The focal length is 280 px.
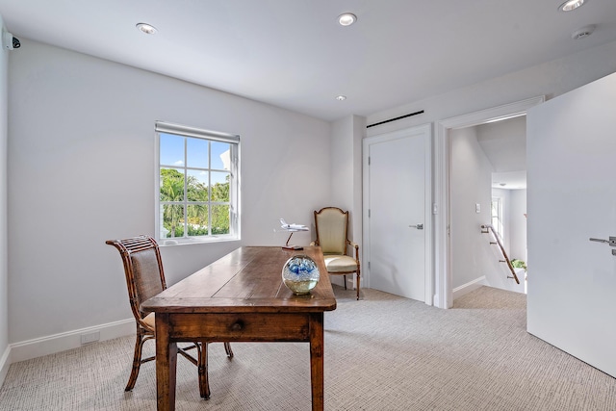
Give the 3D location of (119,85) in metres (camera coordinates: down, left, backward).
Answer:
(-1.07, 1.68, -2.52)

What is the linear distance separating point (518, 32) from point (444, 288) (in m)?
2.46

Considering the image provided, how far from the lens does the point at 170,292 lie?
123cm

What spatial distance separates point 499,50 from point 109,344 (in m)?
4.04

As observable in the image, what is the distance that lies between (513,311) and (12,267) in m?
4.55

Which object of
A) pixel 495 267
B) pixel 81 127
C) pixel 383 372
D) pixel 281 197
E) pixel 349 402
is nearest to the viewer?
pixel 349 402

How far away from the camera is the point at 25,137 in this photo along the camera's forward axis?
2133 mm

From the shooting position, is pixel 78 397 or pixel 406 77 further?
pixel 406 77

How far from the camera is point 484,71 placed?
270 cm

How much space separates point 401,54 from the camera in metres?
2.38

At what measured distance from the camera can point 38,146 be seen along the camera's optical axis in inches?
85.8

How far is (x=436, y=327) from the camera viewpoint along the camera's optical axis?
2.66m

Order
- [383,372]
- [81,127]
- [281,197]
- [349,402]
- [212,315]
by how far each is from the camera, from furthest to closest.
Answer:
[281,197] > [81,127] > [383,372] > [349,402] > [212,315]

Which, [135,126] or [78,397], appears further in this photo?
[135,126]

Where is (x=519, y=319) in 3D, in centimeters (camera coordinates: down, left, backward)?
(114, -212, -283)

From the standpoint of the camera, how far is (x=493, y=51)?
2.33m

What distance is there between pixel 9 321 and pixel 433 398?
2977 millimetres

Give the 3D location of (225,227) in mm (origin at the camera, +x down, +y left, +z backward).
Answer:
(261, 970, -3328)

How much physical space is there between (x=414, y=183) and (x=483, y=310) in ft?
5.23

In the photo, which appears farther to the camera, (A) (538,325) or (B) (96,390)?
(A) (538,325)

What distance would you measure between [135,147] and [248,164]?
3.89 ft

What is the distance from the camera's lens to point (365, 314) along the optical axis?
2.97 metres

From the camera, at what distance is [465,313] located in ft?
9.90
